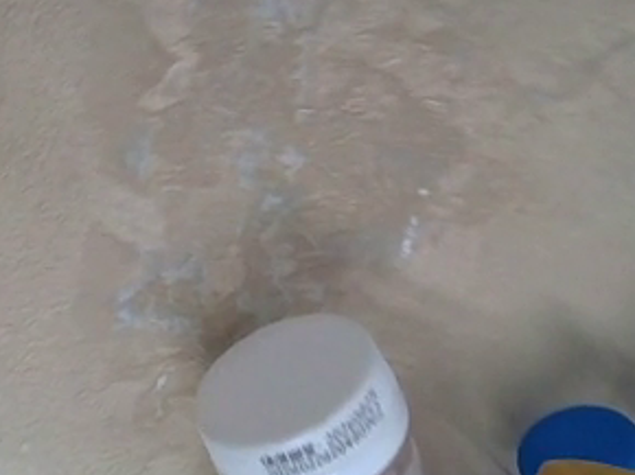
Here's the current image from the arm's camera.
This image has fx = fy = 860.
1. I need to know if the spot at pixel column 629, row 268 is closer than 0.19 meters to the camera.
no
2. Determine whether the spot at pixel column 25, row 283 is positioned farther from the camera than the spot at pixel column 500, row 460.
no
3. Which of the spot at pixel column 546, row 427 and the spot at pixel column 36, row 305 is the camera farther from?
spot at pixel column 546, row 427
